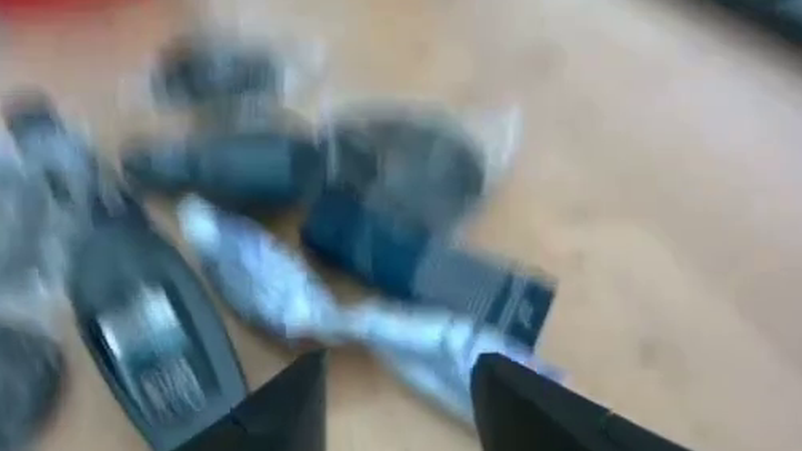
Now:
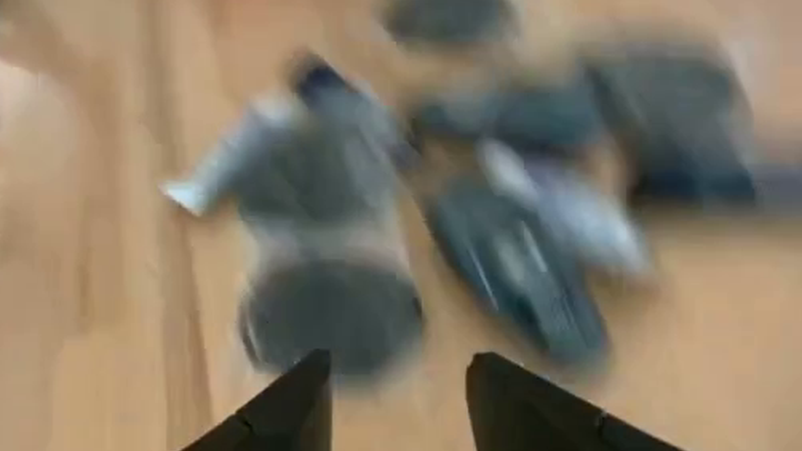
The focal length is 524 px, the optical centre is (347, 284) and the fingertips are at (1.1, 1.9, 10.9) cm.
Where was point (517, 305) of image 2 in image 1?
[141, 368]
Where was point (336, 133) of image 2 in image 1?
[30, 179]
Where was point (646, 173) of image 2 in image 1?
[342, 228]
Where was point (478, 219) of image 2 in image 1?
[122, 266]
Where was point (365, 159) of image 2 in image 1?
[50, 208]
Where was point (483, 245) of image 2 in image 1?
[119, 294]
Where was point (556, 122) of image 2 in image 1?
[263, 176]
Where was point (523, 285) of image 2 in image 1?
[153, 343]
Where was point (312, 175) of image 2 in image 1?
out of view
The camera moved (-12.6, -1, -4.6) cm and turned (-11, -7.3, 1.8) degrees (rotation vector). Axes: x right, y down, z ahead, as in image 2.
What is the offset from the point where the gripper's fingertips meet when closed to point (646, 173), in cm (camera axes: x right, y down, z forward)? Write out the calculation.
In image 1: (342, 228)
Lens distortion: small
With the camera's turn undone = (342, 228) rotated by (11, 7.3, -1.8) degrees = (407, 121)
Shift in x = 407 - 646 = -239 px
Pixels from centre = 407 - 347 = 60 px
Depth = (focal length × move right - pixels from centre × move ahead) / shift = (524 × (-12.6) - 60 × (-4.6)) / (-239) = (-6602.4 - (-276)) / (-239) = -6326.4 / (-239) = 26.5 cm
Right of the camera = (x - centre x) × depth / focal length = (646 - 347) × 26.5 / 524 = 15.1 cm
Down from the camera = (y - centre y) × depth / focal length = (173 - 284) × 26.5 / 524 = -5.6 cm
Offset = (right, down, depth) - fingertips = (15.1, -5.6, 26.5) - (1.1, 1.9, 10.9) = (14.0, -7.5, 15.6) cm
Would closing now pinch that exact spot? no
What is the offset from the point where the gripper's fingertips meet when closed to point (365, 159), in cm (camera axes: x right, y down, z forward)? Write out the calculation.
In image 1: (50, 208)
Lens distortion: small
With the camera's turn undone = (50, 208) rotated by (11, 7.3, -1.8) degrees = (118, 118)
Shift in x = 118 - 365 = -247 px
Pixels from centre = 118 - 347 = -229 px
Depth = (focal length × move right - pixels from centre × move ahead) / shift = (524 × (-12.6) - (-229) × (-4.6)) / (-247) = (-6602.4 - 1053.4) / (-247) = -7655.8 / (-247) = 31.0 cm
Right of the camera = (x - centre x) × depth / focal length = (365 - 347) × 31.0 / 524 = 1.1 cm
Down from the camera = (y - centre y) × depth / focal length = (159 - 284) × 31.0 / 524 = -7.4 cm
Offset = (right, down, depth) - fingertips = (1.1, -7.4, 31.0) - (1.1, 1.9, 10.9) = (0.0, -9.3, 20.1) cm
Would closing now pinch that exact spot? no
